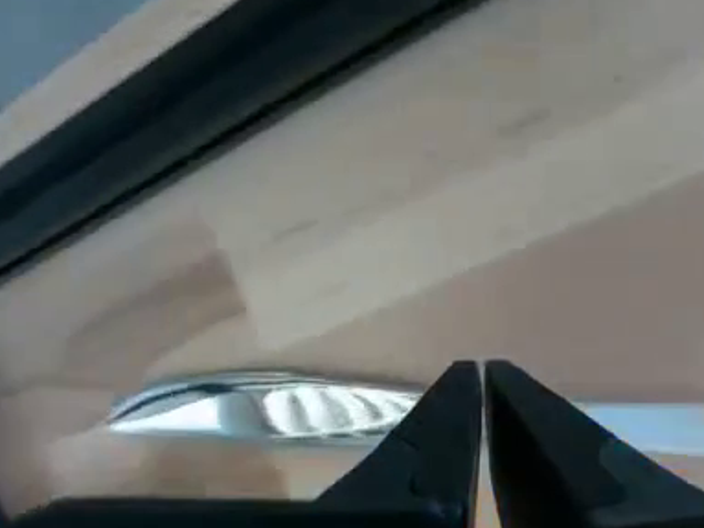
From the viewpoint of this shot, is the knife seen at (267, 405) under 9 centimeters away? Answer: Nope
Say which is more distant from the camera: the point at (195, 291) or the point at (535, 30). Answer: point at (195, 291)
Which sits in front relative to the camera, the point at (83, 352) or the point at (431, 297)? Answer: point at (431, 297)
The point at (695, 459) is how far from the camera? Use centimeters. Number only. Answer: 12.1
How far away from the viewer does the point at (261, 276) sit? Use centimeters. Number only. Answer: 16.1
